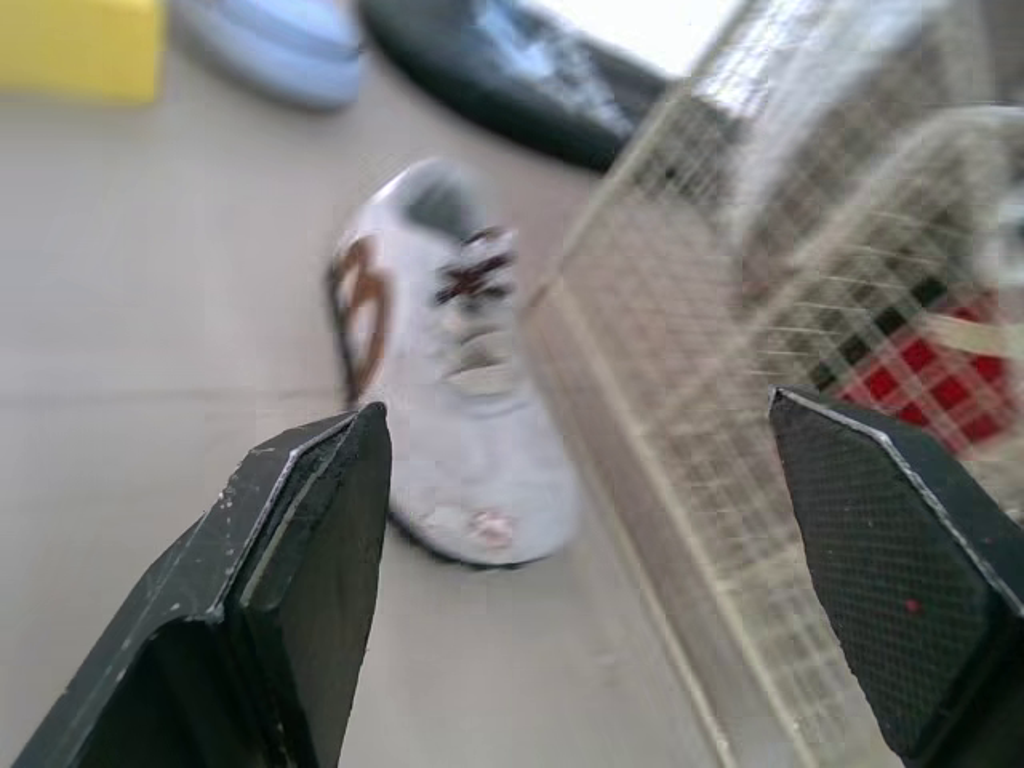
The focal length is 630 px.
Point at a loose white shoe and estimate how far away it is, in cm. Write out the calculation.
Position in the image: (455, 407)
Edge pixels: (344, 395), (519, 351)
Size in the image = √((519 − 344)² + (395 − 351)²) = 180 px
Physical size ≈ 7.4 cm
Depth = focal length × physical size ÷ size in the image = 630 × 7.4 ÷ 180 = 25.9 cm
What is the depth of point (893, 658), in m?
0.070
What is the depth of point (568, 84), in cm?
49.3
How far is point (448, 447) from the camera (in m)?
0.244
